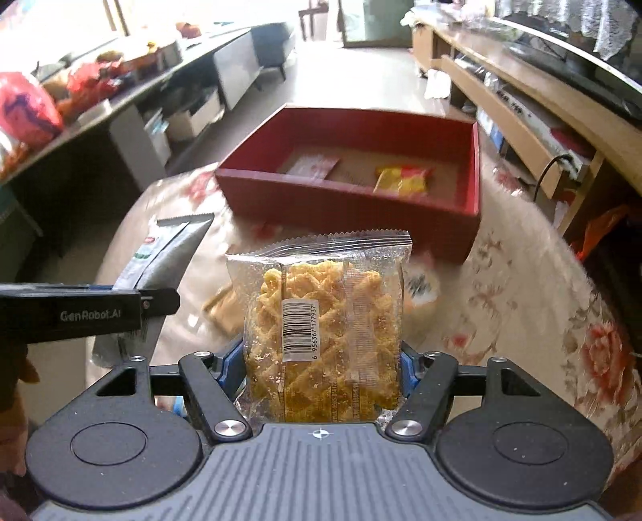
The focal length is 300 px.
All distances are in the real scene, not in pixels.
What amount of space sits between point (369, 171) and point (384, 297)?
0.29m

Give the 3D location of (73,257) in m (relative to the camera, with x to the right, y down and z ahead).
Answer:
(-0.852, -0.046, 0.766)

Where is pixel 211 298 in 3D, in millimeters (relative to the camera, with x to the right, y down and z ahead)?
(-109, 27, 283)

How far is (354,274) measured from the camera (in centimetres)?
11.7

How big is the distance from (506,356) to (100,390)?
0.885 ft

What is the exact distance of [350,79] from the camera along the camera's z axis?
1422 millimetres

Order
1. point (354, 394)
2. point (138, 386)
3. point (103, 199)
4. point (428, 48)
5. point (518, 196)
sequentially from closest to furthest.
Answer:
point (138, 386), point (354, 394), point (518, 196), point (103, 199), point (428, 48)

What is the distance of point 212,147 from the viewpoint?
1.07m

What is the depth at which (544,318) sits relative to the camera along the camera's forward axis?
22.3cm

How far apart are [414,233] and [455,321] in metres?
0.09

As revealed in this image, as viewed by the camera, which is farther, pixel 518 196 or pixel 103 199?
pixel 103 199

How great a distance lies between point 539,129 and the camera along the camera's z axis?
0.36 metres

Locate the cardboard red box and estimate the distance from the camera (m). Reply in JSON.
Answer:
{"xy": [353, 200], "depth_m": 0.260}

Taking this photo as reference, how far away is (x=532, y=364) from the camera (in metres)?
0.20

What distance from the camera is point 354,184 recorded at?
0.36m

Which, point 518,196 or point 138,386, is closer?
point 138,386

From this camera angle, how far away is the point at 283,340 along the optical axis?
0.11 meters

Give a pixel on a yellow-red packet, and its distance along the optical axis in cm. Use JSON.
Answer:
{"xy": [403, 179], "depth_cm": 31.5}

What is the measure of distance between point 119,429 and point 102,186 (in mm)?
757
